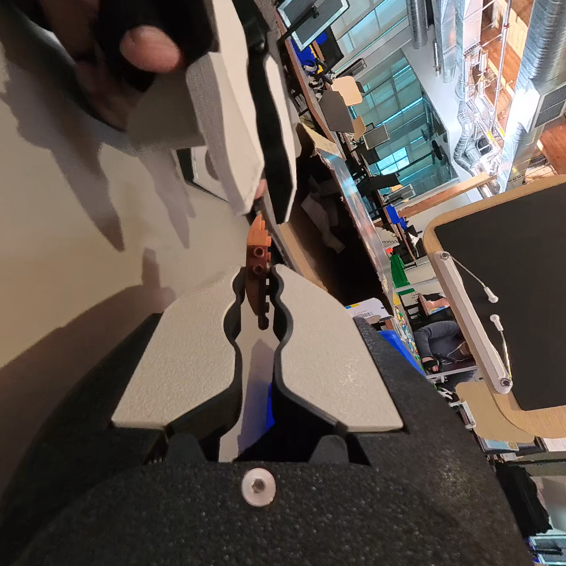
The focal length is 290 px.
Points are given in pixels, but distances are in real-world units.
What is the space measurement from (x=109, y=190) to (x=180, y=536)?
178 mm

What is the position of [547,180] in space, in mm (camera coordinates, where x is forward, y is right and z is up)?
(476, 399, 155)

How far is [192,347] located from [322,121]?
2.485 metres

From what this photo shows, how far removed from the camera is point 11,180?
0.120m

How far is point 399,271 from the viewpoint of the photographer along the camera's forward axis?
2.023 m

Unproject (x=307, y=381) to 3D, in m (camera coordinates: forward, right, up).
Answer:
(0.074, 0.006, -0.025)

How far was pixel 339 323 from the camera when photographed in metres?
0.095

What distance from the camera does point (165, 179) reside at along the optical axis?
21.5 centimetres

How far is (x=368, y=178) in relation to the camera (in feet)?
13.094

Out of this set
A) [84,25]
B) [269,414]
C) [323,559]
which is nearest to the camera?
[323,559]

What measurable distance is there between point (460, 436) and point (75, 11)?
23.7 centimetres

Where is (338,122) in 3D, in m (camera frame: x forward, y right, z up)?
(2.507, 0.458, 1.356)

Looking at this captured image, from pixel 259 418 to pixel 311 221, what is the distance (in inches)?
14.30

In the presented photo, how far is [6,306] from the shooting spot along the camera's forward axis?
103 millimetres

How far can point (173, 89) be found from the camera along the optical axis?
0.390ft

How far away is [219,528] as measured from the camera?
44 mm

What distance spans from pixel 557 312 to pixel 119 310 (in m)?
0.538

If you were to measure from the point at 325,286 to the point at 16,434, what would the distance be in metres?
0.372

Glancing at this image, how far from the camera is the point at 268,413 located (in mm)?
215

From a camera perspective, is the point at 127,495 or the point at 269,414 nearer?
the point at 127,495

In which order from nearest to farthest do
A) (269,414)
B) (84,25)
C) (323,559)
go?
(323,559) < (84,25) < (269,414)

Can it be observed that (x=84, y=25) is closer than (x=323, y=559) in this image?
No

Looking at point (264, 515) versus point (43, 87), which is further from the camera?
point (43, 87)
